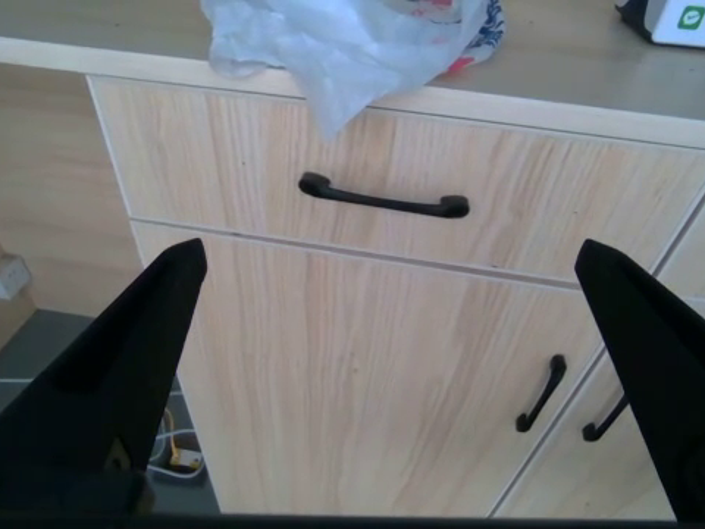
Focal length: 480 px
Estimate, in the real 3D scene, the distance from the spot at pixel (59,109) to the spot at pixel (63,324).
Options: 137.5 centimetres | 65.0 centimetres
65.0 centimetres
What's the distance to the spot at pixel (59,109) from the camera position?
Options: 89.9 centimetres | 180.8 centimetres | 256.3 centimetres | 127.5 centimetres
89.9 centimetres
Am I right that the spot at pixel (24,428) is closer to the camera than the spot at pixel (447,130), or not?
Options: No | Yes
Yes
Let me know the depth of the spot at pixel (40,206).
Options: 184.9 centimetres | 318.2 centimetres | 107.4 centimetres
107.4 centimetres
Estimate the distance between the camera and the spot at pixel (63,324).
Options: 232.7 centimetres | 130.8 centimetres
130.8 centimetres
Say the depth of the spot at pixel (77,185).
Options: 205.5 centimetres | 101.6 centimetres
101.6 centimetres
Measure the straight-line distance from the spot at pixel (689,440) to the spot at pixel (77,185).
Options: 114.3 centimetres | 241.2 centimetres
114.3 centimetres
